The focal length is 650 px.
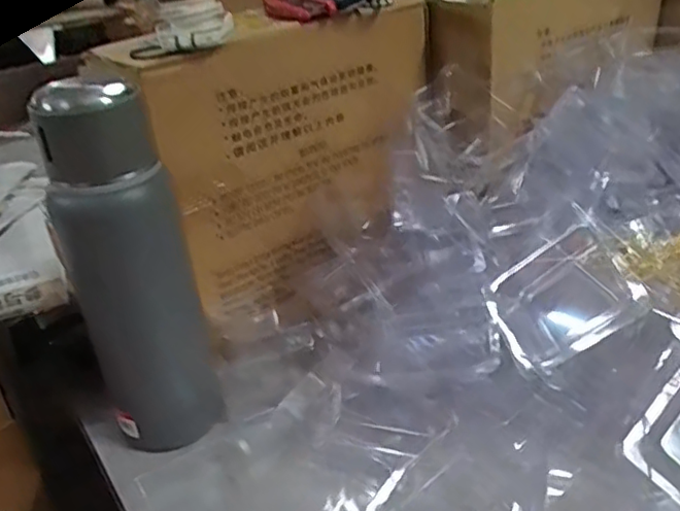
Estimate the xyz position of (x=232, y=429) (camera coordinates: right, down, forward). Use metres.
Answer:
(-0.085, 0.137, 0.511)

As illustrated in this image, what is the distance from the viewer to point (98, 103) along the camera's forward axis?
1.299ft

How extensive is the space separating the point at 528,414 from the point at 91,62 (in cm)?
45.2

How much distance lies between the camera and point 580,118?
544mm

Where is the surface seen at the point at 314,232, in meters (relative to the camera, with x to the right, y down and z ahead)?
(-0.023, -0.021, 0.590)

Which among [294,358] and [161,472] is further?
[294,358]

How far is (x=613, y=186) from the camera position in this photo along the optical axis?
0.491 metres

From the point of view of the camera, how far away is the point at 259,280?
1.886 ft

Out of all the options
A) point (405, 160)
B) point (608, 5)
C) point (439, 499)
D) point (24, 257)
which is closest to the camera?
point (439, 499)

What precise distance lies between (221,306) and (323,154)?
163 mm

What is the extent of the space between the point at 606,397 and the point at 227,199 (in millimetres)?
319

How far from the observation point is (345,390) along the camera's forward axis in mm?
492

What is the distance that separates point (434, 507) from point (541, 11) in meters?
0.431

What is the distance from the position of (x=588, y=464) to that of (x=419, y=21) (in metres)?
0.402

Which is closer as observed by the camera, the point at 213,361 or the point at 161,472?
the point at 161,472

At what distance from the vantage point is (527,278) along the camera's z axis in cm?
43.6

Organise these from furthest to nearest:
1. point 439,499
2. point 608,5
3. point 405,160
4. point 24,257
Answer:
point 608,5 → point 405,160 → point 24,257 → point 439,499

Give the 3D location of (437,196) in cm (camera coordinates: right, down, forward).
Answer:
(7.8, -4.7, 51.8)

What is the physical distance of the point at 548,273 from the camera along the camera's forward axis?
1.425 feet

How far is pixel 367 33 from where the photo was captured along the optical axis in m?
0.569

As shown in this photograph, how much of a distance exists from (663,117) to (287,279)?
347 millimetres

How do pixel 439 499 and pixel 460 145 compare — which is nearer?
pixel 439 499

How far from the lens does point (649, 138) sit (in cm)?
51.1
